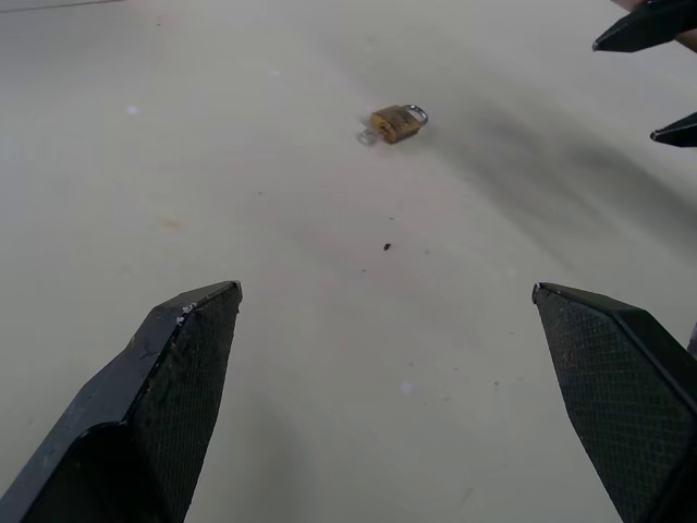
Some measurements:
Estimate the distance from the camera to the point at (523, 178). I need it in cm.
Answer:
27.0 cm
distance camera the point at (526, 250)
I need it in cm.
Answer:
22.9 cm
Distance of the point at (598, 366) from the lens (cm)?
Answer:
7.6 cm
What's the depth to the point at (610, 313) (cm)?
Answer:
7.4 cm
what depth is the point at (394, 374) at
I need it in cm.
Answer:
15.3 cm
